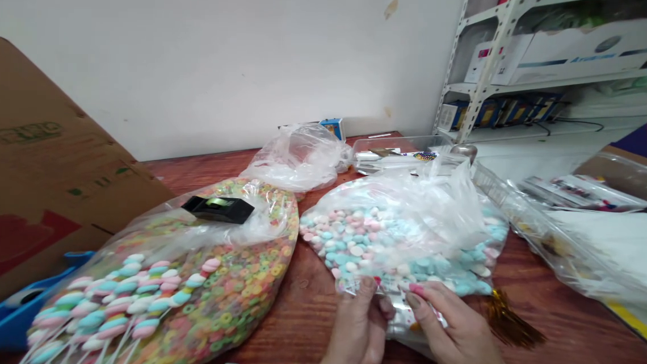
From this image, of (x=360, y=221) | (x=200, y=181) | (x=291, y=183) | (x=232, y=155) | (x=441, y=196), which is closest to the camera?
(x=441, y=196)

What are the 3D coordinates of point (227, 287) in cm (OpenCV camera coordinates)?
(-17.7, 26.0, 36.3)

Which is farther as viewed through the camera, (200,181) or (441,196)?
(200,181)

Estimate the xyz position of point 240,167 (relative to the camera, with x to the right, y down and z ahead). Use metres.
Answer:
(-0.439, -0.108, 0.986)

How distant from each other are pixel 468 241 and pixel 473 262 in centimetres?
10.7

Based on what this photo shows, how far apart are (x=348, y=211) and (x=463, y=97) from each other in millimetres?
1076

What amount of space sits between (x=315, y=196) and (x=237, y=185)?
263mm

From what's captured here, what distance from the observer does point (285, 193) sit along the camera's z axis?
54.3 centimetres

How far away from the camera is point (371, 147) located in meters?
0.885

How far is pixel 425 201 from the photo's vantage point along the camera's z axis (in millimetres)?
382

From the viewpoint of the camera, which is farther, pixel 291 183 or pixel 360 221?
pixel 291 183

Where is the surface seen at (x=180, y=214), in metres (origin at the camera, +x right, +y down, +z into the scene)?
(-0.386, 0.116, 0.527)

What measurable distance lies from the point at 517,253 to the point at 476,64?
0.996m

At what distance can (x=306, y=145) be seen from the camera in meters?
0.696

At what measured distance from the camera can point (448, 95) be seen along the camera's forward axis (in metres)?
0.895

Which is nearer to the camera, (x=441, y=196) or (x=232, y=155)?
(x=441, y=196)

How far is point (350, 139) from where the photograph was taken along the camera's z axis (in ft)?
3.667

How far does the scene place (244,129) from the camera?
1.128 meters

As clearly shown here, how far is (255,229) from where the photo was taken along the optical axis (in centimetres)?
41.0

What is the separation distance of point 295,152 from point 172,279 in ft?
1.802

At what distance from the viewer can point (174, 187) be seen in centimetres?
88.5

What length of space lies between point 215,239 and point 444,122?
4.134 ft

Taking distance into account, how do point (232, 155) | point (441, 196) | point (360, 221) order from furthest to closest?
1. point (232, 155)
2. point (360, 221)
3. point (441, 196)
